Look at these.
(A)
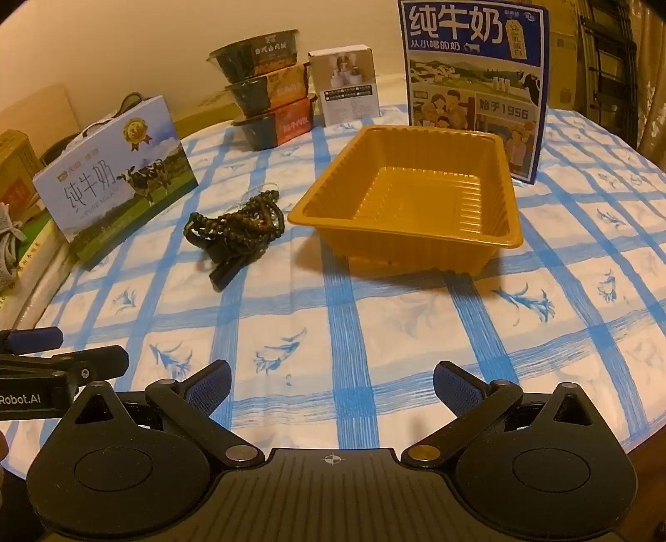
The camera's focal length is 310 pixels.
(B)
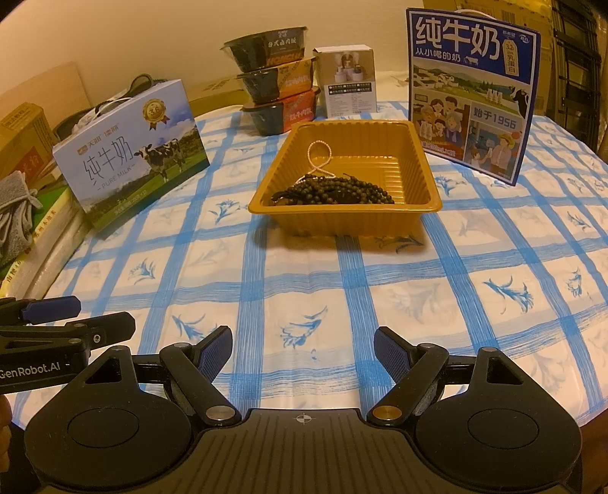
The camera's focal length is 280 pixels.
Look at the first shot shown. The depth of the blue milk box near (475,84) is 343 mm.
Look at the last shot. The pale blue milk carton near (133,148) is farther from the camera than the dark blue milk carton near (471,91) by 77 mm.
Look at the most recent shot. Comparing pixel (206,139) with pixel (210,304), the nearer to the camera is pixel (210,304).
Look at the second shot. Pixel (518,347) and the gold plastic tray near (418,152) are 275 mm apart.
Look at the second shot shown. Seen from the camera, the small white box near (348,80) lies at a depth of 578 mm.
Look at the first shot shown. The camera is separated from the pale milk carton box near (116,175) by 408 mm.
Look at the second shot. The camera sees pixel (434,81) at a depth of 370 mm.
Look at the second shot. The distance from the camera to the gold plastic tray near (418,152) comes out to 346 mm.
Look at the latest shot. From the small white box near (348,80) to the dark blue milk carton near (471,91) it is 335 mm.
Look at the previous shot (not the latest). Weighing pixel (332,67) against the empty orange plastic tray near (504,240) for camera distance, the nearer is the empty orange plastic tray near (504,240).
